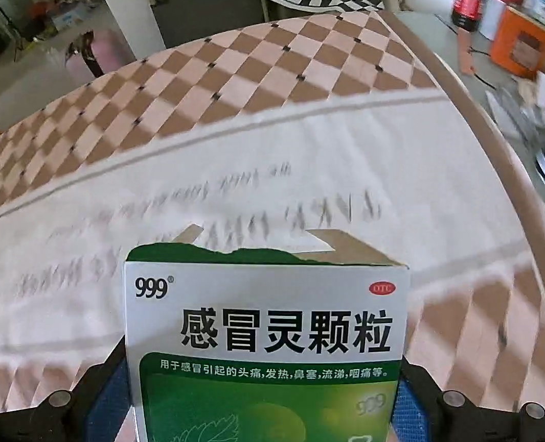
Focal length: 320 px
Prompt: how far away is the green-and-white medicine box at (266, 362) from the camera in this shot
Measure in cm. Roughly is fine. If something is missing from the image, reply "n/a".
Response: That's 8 centimeters.

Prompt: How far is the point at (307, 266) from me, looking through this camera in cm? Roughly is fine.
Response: Depth: 8 centimeters.

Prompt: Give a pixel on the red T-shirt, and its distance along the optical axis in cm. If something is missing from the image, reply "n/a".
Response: n/a

